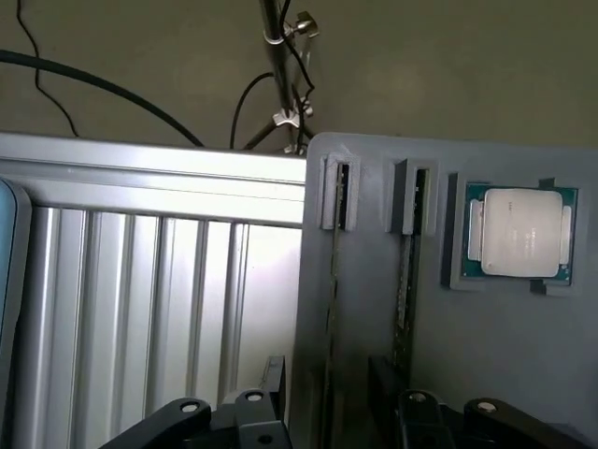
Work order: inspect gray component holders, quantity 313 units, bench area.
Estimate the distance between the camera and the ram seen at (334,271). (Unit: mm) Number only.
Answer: 185
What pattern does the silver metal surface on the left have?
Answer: Parallel ridges and grooves
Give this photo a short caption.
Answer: A robot gripper hovers over a gray tray of computer parts.
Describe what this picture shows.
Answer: A black gripper reaches over a gray holder with a computer processor and two thin upright boards in slots, next to a ridged silver metal surface.
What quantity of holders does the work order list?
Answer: 313 units
